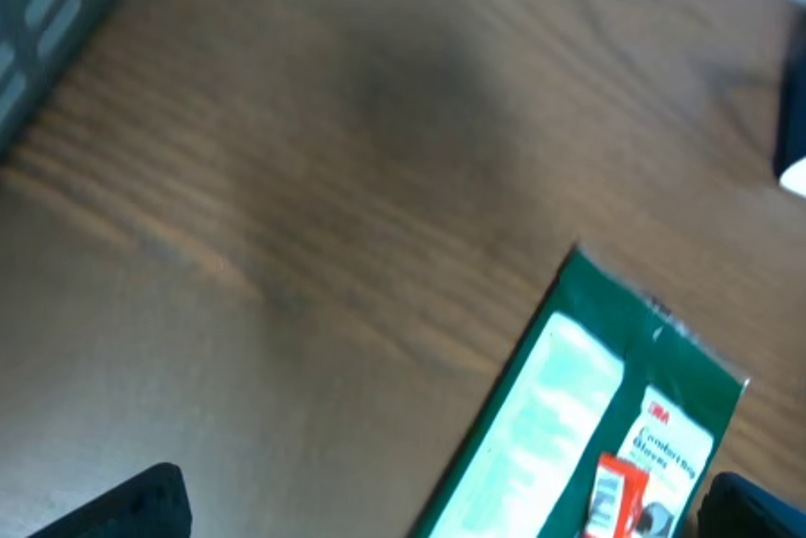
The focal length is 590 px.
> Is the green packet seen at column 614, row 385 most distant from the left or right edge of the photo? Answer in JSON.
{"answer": "left"}
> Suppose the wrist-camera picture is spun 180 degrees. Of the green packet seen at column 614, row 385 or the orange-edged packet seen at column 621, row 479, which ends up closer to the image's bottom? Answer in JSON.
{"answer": "the green packet"}
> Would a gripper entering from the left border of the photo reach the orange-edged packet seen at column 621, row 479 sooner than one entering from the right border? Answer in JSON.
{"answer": "no"}
